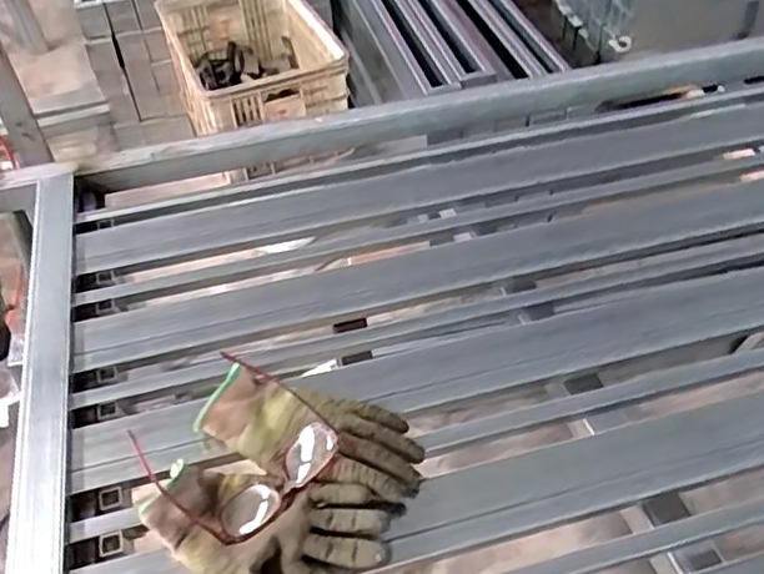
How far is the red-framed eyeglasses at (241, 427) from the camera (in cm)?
76.3
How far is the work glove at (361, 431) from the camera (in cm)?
77.4
